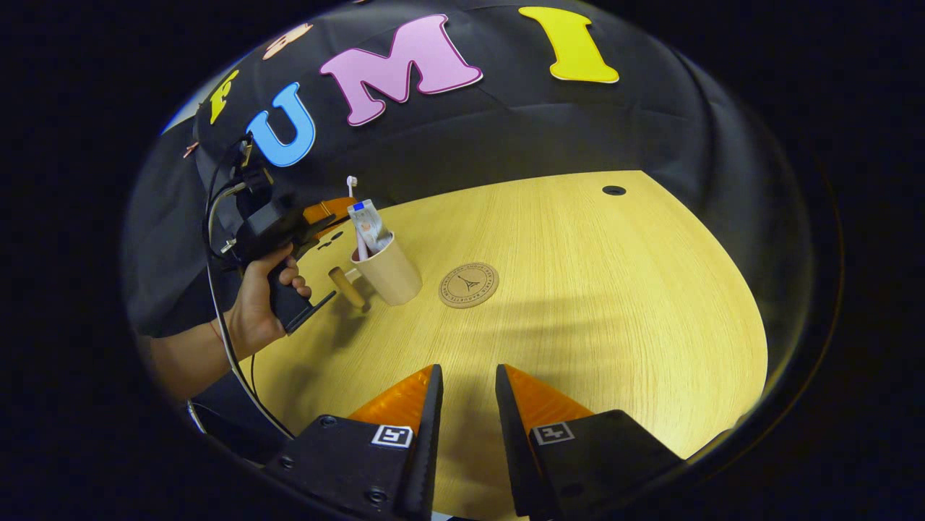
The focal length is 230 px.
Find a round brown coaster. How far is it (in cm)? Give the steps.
Position in the image: (469, 284)
Edges: (439, 292), (497, 278)
Span in pixels = sqrt((497 - 439)^2 + (292 - 278)^2) = 60 px
Actual span: about 8.7 cm
Distance = focal length * actual span / span in pixels = 230 * 8.7 / 60 = 33.3 cm
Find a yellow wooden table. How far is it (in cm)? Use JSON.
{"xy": [592, 289], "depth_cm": 24.4}
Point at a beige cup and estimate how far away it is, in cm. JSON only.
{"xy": [392, 277], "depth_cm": 31.8}
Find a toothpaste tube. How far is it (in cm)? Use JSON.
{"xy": [364, 219], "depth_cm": 29.4}
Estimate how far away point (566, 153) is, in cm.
48.1
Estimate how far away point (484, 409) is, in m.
0.175
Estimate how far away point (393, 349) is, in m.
0.272
